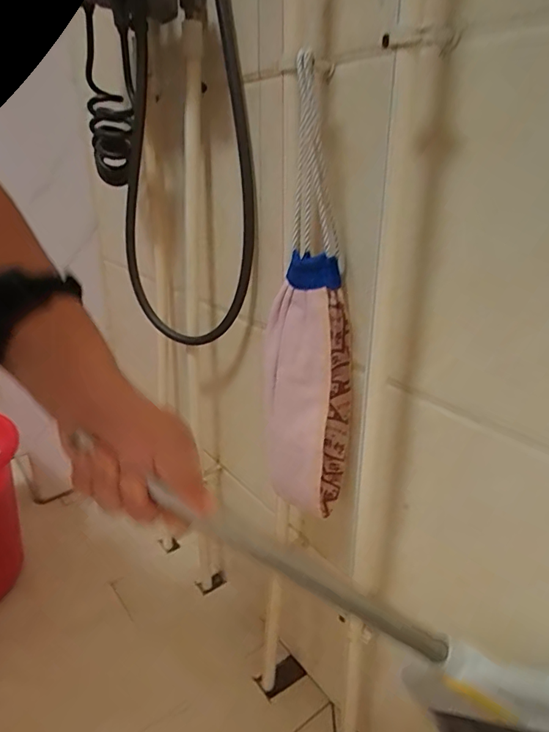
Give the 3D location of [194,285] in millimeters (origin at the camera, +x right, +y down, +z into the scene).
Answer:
(-127, -129, 767)

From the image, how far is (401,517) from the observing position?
529 millimetres

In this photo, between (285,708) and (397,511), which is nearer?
(397,511)

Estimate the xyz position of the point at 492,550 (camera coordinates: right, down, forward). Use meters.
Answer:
(0.207, 0.175, 0.458)

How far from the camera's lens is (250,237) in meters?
0.628

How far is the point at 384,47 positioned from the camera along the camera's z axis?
37.1 centimetres

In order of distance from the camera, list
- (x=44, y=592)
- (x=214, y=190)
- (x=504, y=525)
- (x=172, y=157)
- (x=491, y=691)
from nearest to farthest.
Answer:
(x=491, y=691)
(x=504, y=525)
(x=214, y=190)
(x=172, y=157)
(x=44, y=592)

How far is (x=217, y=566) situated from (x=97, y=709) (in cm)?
30.8

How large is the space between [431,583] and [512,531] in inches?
4.72

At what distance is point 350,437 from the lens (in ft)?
1.849

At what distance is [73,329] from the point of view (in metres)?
0.335

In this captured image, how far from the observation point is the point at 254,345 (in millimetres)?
691

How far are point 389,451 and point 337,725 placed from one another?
505 mm

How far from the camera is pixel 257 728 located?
72.7 cm

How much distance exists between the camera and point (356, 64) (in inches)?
16.96

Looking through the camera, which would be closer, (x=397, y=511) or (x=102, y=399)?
(x=102, y=399)

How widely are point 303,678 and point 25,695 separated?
0.470 metres

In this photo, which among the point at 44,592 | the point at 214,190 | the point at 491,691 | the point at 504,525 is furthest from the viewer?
the point at 44,592

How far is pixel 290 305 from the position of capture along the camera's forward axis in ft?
1.665

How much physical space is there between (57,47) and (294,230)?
855 millimetres

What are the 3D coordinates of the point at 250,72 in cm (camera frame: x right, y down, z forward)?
(-2.9, -35.1, 57.5)

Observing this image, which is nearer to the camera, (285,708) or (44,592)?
(285,708)

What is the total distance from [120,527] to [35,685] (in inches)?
13.54
